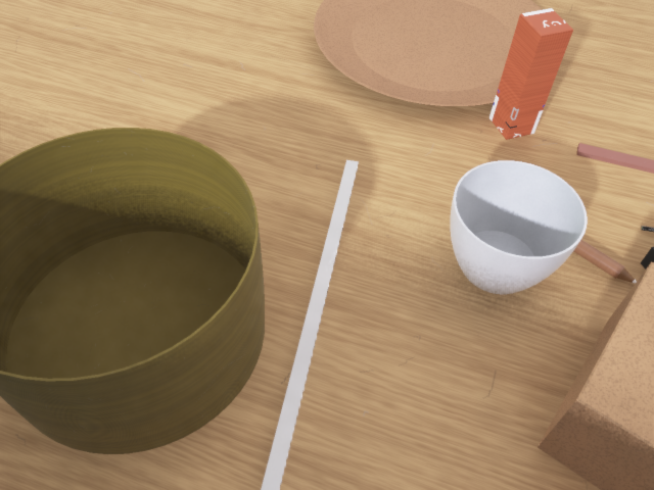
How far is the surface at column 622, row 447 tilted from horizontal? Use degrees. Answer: 90
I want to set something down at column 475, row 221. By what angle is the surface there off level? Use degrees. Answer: 68
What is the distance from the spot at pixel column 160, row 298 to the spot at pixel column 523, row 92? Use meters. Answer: 0.261
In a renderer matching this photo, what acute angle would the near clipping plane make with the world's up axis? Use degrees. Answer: 52
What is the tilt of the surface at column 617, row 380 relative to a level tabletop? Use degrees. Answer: 0
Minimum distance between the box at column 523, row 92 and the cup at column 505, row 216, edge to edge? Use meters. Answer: 0.077
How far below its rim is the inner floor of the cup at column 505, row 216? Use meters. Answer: 0.047
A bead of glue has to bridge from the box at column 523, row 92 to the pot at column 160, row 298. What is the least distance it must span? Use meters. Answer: 0.205
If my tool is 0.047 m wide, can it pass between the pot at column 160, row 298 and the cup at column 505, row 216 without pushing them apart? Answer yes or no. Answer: yes
